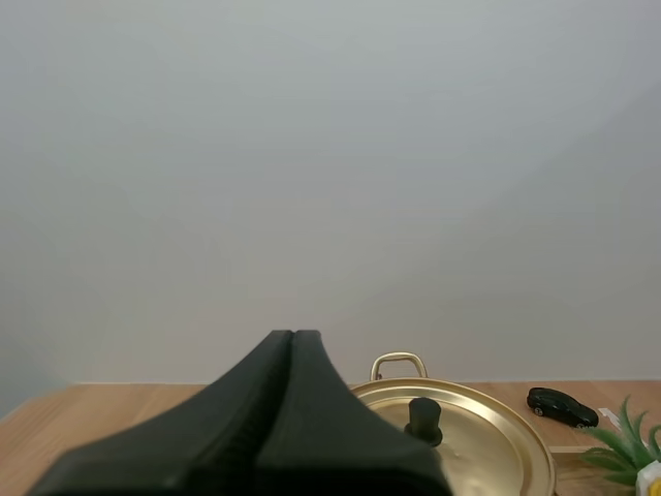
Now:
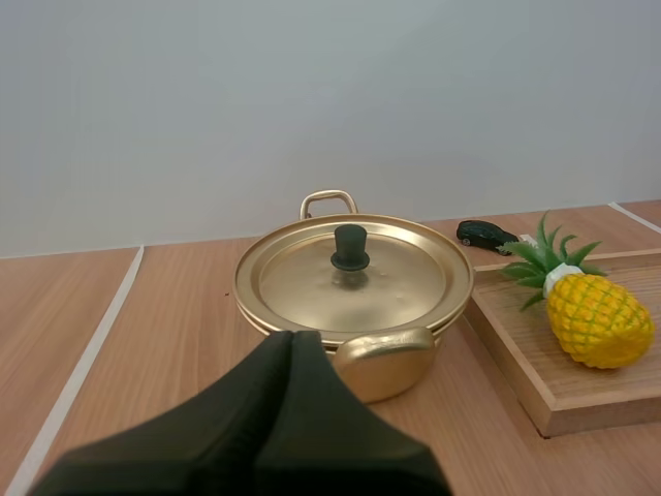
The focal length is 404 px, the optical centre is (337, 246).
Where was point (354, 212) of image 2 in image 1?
[424, 376]
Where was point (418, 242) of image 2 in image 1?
[493, 419]
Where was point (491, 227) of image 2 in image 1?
[565, 398]
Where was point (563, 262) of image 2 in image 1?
[656, 460]
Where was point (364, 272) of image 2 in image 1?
[437, 450]
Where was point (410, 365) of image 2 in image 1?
out of view
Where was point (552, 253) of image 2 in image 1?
[640, 445]
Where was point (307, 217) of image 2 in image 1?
[377, 378]
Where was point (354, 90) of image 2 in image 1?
[425, 257]
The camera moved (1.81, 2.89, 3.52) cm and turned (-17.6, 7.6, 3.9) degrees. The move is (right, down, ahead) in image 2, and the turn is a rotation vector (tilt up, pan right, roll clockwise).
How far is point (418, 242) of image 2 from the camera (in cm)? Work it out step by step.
Match in image 1: (493, 419)
Lens distortion: small
Without the rotation = (493, 419) rotated by (17.6, -7.6, -3.9) degrees = (431, 274)
Parallax in y = 274 - 242 = 32 px
Pixels from centre = 274 - 246 = 28 px
Depth = (focal length × move down - pixels from centre × move ahead) / parallax = (404 × 2.89 - 28 × 3.52) / 32 = (1167.56 - 98.56) / 32 = 1069 / 32 = 33.4 cm
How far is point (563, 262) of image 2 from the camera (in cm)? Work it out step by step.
Match in image 1: (656, 460)
Lens distortion: small
Without the rotation = (656, 460) rotated by (17.6, -7.6, -3.9) degrees = (561, 293)
Parallax in y = 293 - 262 = 31 px
Pixels from centre = 293 - 246 = 47 px
Depth = (focal length × move down - pixels from centre × move ahead) / parallax = (404 × 2.89 - 47 × 3.52) / 31 = (1167.56 - 165.44) / 31 = 1002.12 / 31 = 32.3 cm
